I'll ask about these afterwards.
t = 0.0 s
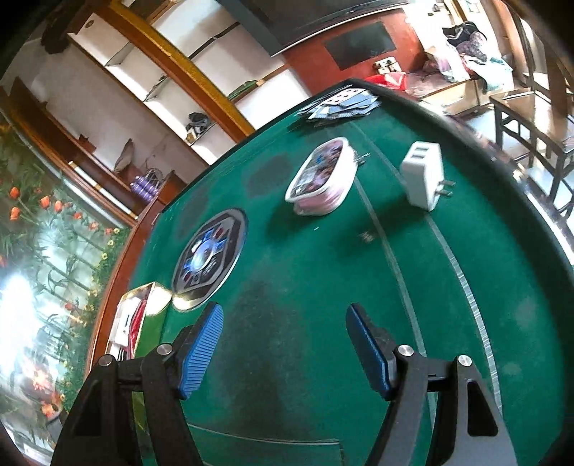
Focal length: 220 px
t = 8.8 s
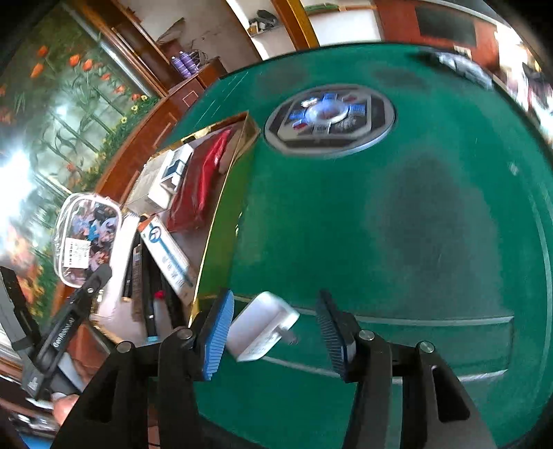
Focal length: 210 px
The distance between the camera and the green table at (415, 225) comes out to 5.9 in.
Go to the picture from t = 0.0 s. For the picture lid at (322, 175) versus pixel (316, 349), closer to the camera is pixel (316, 349).
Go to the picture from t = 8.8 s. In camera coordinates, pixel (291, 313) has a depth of 5.1 in.
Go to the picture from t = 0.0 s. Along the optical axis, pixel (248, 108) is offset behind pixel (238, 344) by 44.3 in.
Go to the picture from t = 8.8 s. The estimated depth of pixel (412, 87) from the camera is 8.7 in.
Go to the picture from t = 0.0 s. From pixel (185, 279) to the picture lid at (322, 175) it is 11.1 in.
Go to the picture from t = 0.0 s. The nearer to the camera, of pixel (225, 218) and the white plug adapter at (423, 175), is the white plug adapter at (423, 175).
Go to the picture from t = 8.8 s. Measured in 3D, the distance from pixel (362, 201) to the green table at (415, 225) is 2.1 in.
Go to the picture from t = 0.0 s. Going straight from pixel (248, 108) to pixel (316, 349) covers 63.7 in.
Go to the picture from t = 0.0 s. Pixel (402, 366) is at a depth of 2.5 in.
